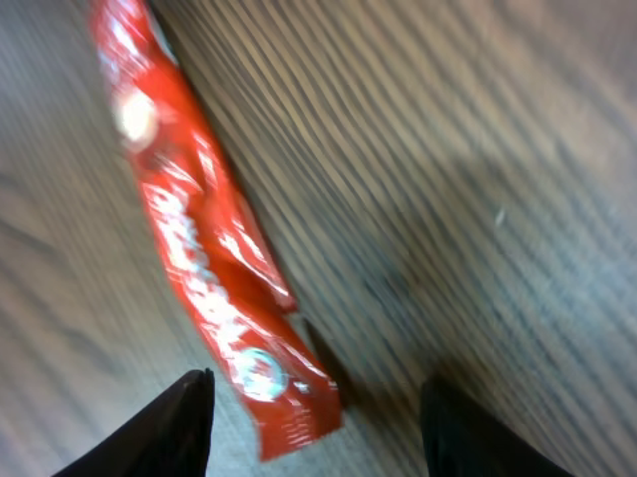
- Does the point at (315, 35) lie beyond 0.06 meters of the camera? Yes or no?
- yes
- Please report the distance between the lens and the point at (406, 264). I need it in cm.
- 11.5 centimeters
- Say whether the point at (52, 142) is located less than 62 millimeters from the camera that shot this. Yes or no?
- no
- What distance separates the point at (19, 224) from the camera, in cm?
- 15.4 centimeters
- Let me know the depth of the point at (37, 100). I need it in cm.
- 15.5 centimeters
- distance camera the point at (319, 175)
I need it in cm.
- 12.3 centimeters
